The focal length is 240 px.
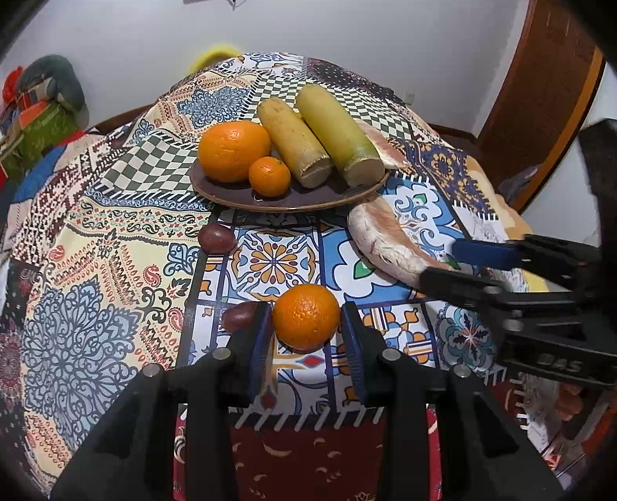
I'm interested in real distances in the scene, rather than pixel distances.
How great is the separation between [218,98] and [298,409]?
0.431 m

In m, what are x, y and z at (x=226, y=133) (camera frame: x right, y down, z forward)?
(-0.068, -0.096, 0.174)

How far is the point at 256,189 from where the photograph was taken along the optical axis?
17.9 centimetres

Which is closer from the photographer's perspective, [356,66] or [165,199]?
[165,199]

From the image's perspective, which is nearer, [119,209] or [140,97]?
[119,209]

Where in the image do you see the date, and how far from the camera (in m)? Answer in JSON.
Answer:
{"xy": [240, 315], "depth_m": 0.128}

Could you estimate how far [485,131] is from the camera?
1496mm

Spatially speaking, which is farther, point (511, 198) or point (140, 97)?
point (511, 198)

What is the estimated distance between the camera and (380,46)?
1.007m

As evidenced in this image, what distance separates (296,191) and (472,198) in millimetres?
229

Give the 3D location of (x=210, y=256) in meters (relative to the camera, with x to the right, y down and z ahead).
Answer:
(-0.068, 0.004, 0.158)

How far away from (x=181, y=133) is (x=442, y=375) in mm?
350

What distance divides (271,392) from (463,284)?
11.5 cm

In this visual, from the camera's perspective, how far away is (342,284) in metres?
0.155

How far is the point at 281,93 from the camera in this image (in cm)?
35.5

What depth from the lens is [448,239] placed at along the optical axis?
18.1 cm

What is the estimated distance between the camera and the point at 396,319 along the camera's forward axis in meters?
0.140

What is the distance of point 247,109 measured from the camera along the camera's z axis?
12.71 inches
